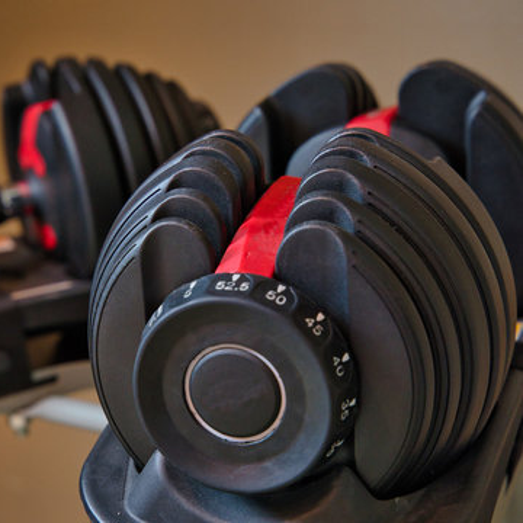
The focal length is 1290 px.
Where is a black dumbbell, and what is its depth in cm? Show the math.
Position in the image: (302, 307)
Edge pixels: (90, 327), (515, 289)
Size in pixels = √((515 - 90)² + (327 - 289)²) = 427 px
True size ≈ 18.9 cm
Depth = focal length × true size / size in pixels = 1290 × 18.9 / 427 = 57.1 cm
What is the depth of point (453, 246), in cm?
58.6
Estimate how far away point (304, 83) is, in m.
0.836
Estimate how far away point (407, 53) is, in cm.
150.4
